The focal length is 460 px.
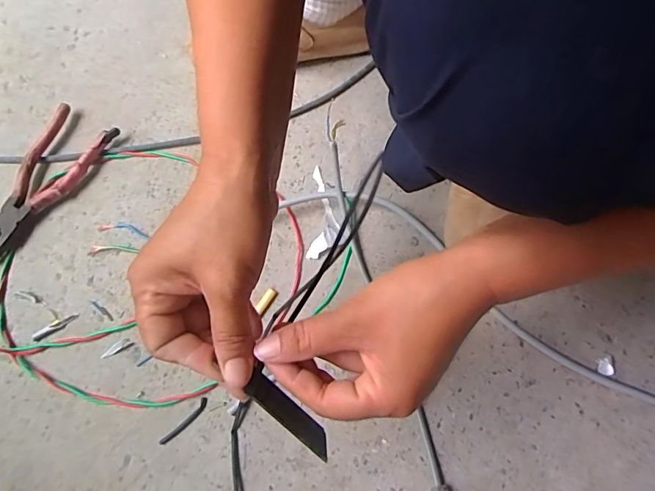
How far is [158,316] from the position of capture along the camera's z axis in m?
0.26

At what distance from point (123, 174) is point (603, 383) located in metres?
0.54

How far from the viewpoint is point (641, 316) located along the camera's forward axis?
428 millimetres

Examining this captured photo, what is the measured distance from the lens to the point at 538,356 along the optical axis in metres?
0.42

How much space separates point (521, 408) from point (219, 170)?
33.8 centimetres

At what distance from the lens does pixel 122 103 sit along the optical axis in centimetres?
56.0

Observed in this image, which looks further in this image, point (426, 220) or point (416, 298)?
point (426, 220)

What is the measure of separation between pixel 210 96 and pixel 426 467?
345 mm

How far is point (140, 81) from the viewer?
0.57 metres

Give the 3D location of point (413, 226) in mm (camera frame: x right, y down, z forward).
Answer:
(91, -20, 478)

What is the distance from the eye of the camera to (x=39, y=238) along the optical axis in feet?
1.66

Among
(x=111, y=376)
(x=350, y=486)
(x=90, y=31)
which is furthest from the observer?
(x=90, y=31)

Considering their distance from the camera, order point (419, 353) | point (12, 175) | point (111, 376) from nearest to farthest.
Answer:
point (419, 353)
point (111, 376)
point (12, 175)

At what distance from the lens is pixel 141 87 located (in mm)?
568

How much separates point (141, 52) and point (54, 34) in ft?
0.40

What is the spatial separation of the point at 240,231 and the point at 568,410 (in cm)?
34.4

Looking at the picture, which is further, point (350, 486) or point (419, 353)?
point (350, 486)

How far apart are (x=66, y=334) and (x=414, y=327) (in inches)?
15.19

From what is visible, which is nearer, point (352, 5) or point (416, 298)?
point (416, 298)

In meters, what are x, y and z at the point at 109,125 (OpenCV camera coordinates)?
(-0.257, -0.142, 0.551)

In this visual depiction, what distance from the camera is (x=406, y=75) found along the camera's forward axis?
0.14 metres

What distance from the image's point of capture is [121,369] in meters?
0.45

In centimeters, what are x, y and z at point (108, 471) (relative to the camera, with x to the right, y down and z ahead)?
(-19.7, 20.4, 42.0)
